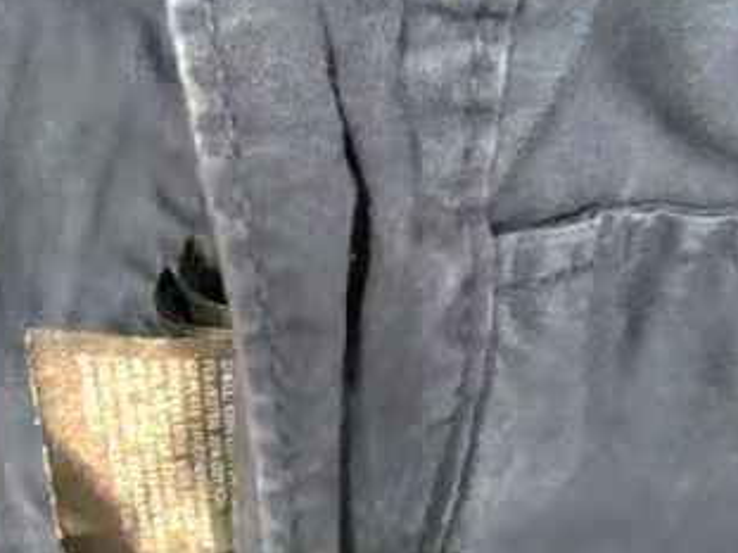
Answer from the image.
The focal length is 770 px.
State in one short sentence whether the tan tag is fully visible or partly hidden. The tan tag is partly hidden by the fabric.
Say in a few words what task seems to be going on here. Handling a garment
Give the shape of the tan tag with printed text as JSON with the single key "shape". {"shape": "rectangular"}
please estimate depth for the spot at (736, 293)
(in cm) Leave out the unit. 14.8
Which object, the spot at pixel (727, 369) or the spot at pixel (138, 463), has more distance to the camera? spot at pixel (727, 369)
